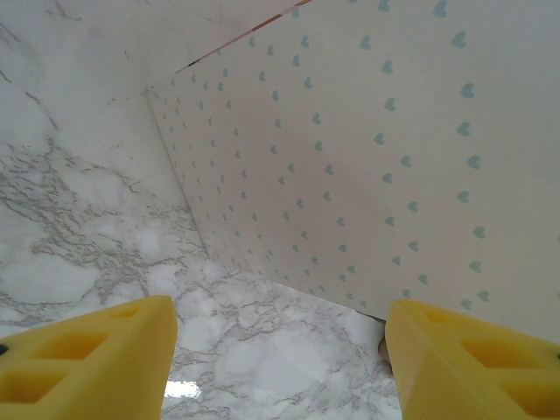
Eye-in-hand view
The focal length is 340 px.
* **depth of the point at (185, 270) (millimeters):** 212
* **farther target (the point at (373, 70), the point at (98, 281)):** point at (98, 281)
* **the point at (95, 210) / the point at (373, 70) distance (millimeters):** 153
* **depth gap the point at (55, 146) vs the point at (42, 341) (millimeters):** 98
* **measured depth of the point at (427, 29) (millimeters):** 79
